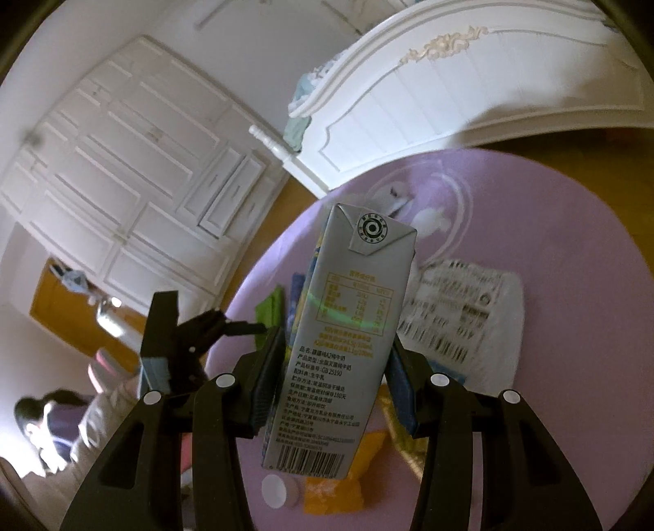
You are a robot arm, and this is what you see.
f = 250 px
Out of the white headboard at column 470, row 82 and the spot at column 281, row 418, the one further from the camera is the white headboard at column 470, row 82.
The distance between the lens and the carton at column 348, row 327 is 9.3 cm.
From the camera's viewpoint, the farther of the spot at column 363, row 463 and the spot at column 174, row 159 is the spot at column 174, row 159.
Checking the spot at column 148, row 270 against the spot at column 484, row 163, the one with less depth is the spot at column 484, row 163.
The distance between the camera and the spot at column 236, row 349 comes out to 35.3 cm.
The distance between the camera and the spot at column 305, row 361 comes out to 9.0 cm.
